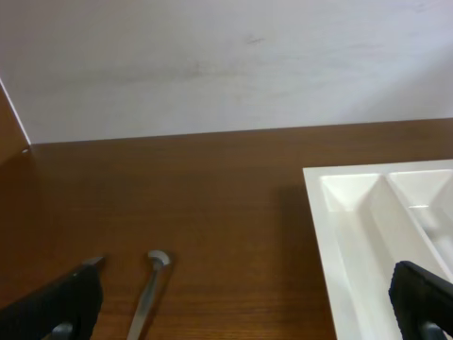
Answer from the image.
* **depth of the metal spoon at (159, 259):** 33 centimetres
* **lateral correction for the metal spoon at (159, 259):** Left by 10 centimetres
